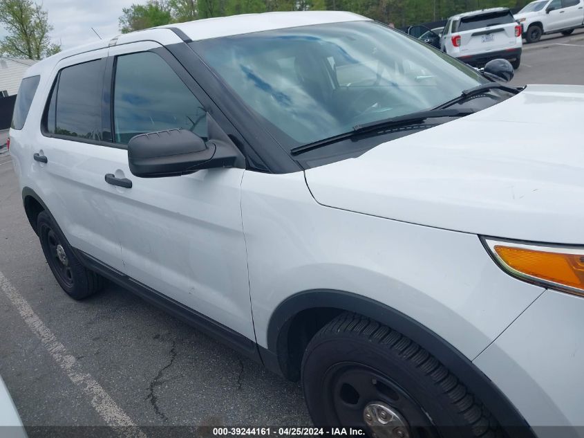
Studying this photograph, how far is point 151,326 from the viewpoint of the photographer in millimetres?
3852

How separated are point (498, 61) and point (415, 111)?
5.65ft

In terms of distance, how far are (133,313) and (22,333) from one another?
804 millimetres

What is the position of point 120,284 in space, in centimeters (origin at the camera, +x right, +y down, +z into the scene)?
(-106, 41, 344)

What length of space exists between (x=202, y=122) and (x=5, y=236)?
5.22 meters

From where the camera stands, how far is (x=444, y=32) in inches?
631

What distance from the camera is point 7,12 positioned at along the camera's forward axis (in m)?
53.1

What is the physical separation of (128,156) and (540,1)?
84.2 ft

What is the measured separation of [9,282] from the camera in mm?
5098

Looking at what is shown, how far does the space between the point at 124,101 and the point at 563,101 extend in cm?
221

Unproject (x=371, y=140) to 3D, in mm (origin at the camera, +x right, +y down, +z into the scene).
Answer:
(320, -317, 2238)

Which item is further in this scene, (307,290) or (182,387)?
(182,387)

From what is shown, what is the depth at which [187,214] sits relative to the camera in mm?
2473

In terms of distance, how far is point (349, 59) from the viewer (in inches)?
112

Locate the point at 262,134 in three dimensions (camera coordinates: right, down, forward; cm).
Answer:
(-12, -33, 221)

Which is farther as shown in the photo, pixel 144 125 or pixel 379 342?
pixel 144 125

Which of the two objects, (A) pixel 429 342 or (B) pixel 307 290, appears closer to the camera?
(A) pixel 429 342

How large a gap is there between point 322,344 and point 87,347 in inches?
89.3

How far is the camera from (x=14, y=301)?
15.2ft

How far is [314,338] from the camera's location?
2062 mm

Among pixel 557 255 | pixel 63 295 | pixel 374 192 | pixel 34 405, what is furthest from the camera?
pixel 63 295

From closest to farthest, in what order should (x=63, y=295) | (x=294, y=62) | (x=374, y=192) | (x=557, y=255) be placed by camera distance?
(x=557, y=255), (x=374, y=192), (x=294, y=62), (x=63, y=295)

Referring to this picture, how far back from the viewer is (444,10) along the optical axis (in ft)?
165
